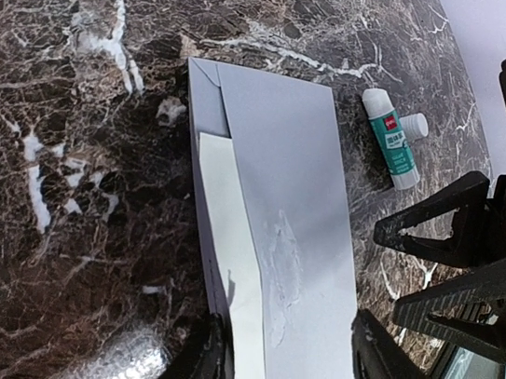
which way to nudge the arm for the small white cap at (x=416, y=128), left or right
right
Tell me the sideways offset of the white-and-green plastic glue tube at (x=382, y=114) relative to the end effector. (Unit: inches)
2.9 to the right
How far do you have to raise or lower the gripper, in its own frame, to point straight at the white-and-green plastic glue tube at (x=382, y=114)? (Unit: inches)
0.8 up
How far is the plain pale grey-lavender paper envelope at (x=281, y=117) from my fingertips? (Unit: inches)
4.9
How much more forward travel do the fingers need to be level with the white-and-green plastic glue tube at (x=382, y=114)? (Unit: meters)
0.170
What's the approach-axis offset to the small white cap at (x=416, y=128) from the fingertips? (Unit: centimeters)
20.2
